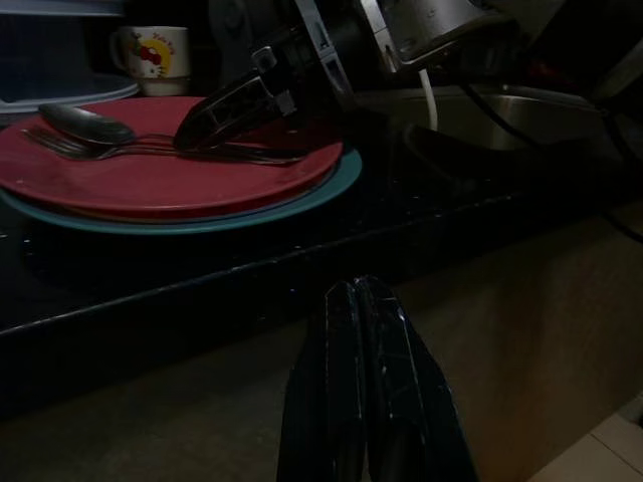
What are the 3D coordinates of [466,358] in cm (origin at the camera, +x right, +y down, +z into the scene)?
(14.3, 12.2, 40.7)

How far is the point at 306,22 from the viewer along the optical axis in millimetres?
218

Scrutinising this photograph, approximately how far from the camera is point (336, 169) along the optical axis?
0.249 meters

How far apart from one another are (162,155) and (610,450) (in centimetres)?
117.6

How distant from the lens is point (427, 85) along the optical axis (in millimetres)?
586

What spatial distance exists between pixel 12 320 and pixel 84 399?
6.7 cm

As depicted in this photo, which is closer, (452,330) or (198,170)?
(198,170)

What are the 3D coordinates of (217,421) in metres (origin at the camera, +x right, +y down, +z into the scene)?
(-0.068, 0.118, 0.260)

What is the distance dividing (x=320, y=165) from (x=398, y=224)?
56 millimetres

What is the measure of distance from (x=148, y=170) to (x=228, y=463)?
0.687ft

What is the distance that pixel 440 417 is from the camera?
6.6cm

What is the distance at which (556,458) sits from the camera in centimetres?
84.1

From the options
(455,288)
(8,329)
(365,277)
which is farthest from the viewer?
(455,288)

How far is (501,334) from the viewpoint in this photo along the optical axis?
1.392 ft

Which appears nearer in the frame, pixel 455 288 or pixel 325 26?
pixel 325 26

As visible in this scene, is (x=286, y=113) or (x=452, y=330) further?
(x=452, y=330)

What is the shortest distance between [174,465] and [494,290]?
11.51 inches

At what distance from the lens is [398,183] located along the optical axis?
28.0 centimetres

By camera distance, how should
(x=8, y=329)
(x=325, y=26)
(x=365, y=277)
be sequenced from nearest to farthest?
1. (x=365, y=277)
2. (x=8, y=329)
3. (x=325, y=26)

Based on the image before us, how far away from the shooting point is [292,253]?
19.7 centimetres

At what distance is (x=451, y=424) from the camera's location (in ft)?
0.215

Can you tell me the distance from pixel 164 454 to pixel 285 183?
18.4 centimetres

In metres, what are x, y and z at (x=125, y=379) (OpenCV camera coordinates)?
(-0.095, 0.068, 0.194)
